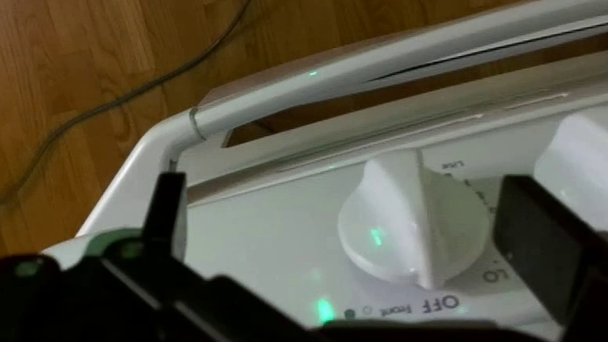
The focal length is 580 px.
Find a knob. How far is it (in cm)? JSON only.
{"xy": [412, 217], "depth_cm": 18.6}
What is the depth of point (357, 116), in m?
0.388
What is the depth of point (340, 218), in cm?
21.3
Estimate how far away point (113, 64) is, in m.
1.109
